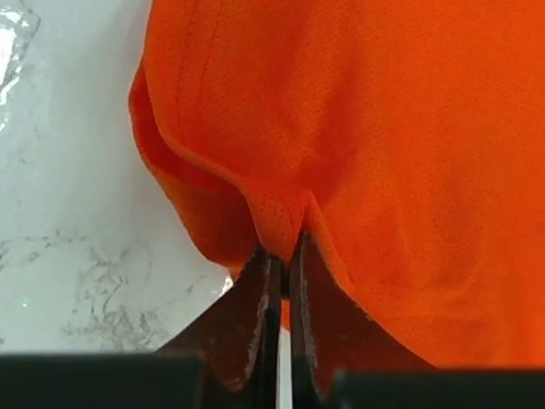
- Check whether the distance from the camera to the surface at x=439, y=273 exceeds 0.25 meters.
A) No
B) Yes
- A
